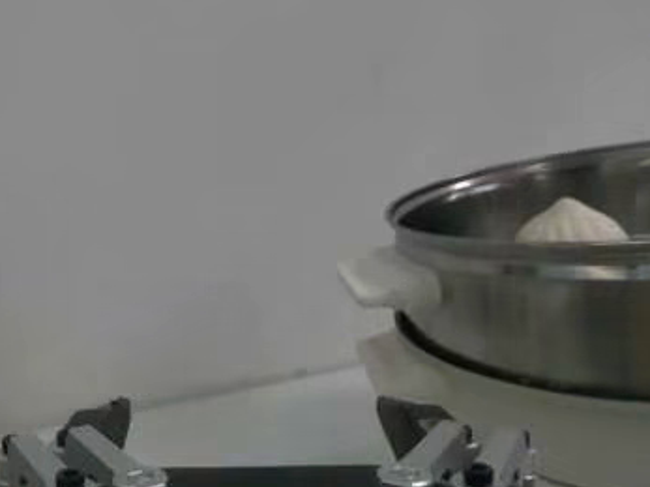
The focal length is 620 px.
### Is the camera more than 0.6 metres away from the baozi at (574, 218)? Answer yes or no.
no

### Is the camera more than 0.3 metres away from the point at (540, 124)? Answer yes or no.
yes

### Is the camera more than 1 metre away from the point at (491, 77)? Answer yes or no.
no

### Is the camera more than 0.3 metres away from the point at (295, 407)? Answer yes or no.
yes

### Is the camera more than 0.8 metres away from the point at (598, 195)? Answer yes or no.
no

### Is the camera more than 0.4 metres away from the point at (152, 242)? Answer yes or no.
yes

